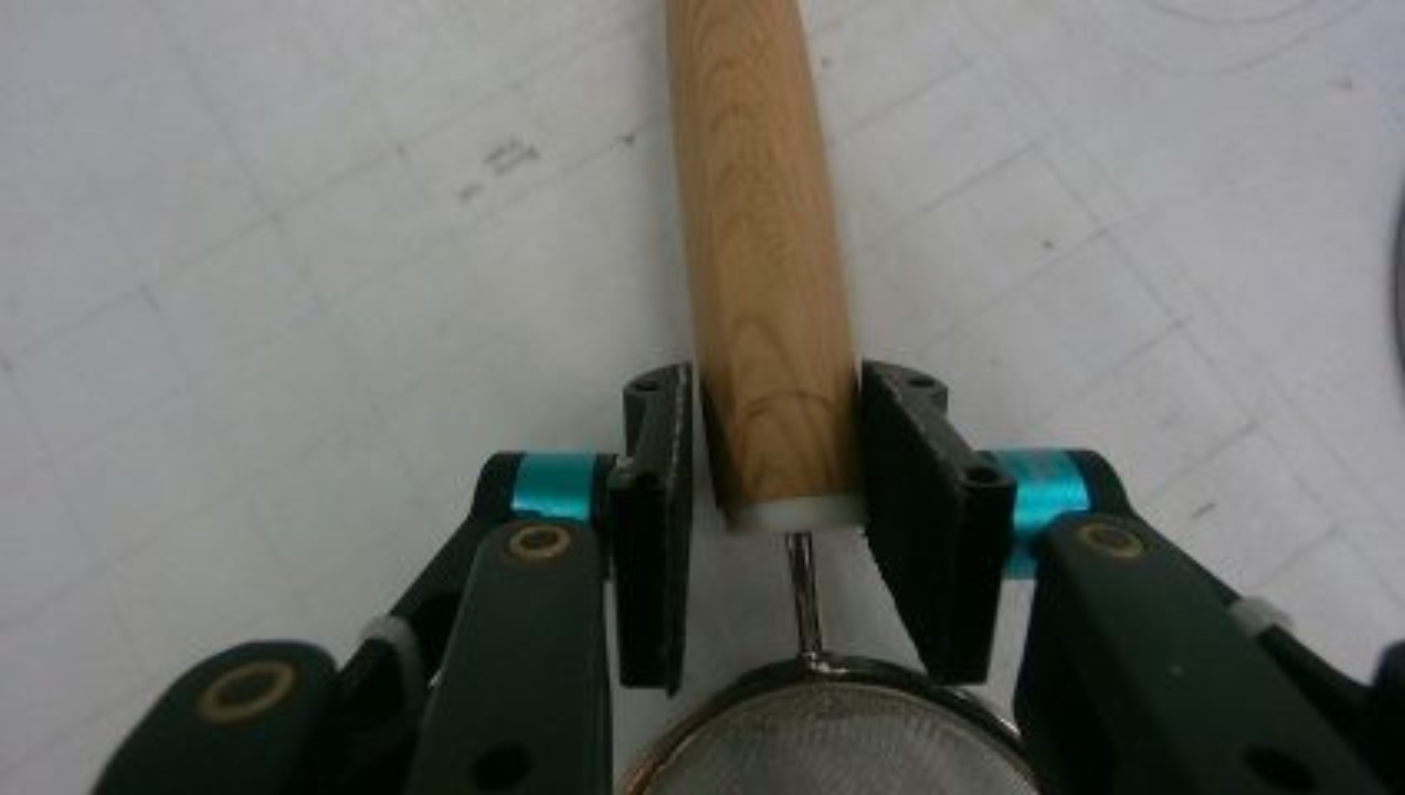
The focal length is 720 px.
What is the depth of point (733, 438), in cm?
8.9
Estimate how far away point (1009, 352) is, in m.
0.113
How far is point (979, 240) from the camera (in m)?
0.117
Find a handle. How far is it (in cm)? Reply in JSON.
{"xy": [753, 180], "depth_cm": 10.6}
